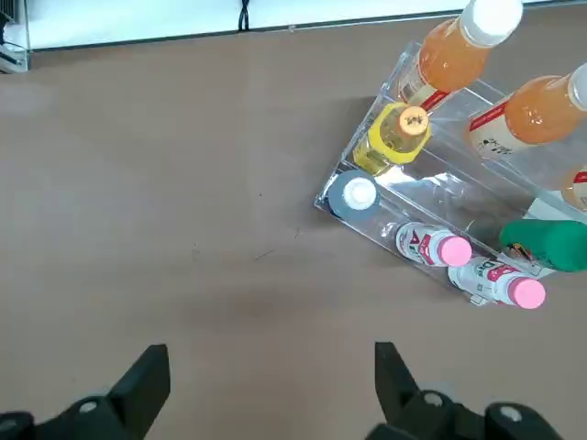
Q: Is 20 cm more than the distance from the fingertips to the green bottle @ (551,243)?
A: no
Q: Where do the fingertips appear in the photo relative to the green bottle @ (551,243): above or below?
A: below
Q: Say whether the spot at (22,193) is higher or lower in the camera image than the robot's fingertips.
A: higher
